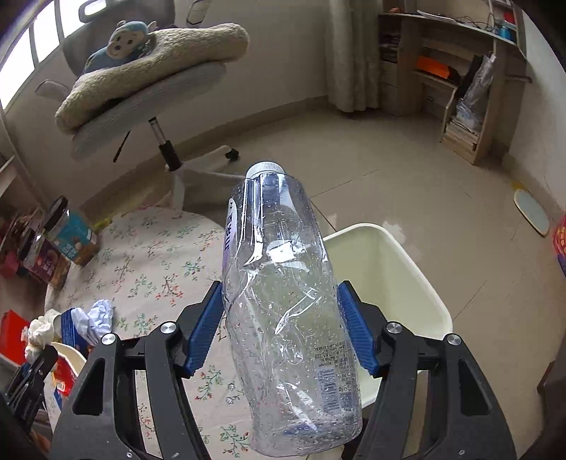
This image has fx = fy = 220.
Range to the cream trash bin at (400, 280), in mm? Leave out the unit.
294
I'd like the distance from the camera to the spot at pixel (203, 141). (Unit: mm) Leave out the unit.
1184
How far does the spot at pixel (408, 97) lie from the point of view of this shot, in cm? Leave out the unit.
105.9
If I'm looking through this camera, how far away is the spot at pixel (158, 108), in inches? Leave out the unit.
15.4
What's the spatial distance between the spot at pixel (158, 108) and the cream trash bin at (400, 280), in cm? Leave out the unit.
60.4
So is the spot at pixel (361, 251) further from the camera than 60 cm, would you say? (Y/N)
N
